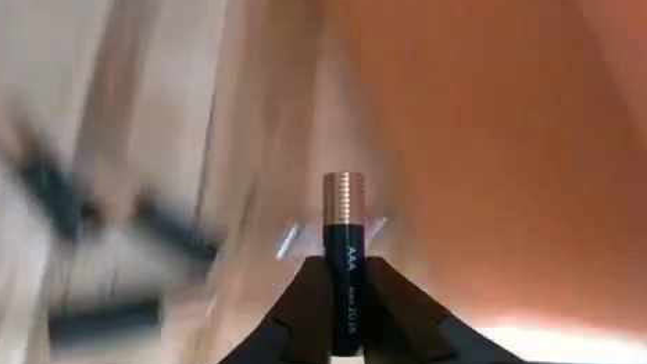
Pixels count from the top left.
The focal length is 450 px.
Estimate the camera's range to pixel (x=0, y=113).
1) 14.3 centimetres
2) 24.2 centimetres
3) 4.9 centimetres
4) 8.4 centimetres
1)
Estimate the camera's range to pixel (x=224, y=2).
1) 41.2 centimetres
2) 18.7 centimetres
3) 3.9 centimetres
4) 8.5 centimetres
2)
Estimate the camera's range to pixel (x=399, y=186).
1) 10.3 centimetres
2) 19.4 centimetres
2)
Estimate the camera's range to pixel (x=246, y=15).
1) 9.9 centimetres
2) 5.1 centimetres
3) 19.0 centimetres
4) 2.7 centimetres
3)
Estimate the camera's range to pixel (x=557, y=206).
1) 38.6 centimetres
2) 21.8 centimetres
2)
